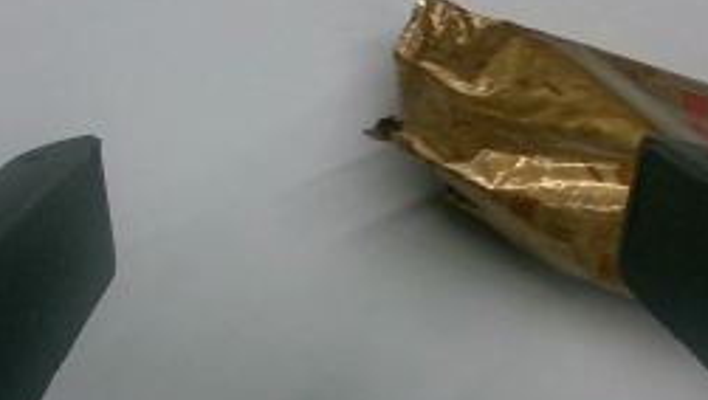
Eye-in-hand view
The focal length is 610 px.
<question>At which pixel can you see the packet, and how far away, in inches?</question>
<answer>(x=574, y=150), 6.4 inches</answer>
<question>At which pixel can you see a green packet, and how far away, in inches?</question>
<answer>This photo doesn't show any green packet.</answer>
